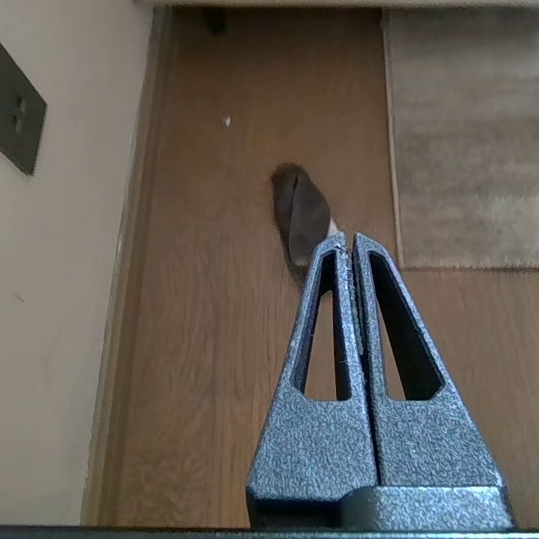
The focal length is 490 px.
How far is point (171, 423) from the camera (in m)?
0.690
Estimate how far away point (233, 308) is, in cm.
74.7
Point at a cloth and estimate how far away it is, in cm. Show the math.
Position in the image: (300, 212)
Edge pixels: (276, 227), (330, 210)
Size in the image = √((330 − 276)² + (227 − 210)²) = 57 px
Actual size ≈ 9.0 cm
Depth = focal length × actual size ÷ size in the image = 490 × 9.0 ÷ 57 = 77.4 cm
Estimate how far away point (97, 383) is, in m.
0.628
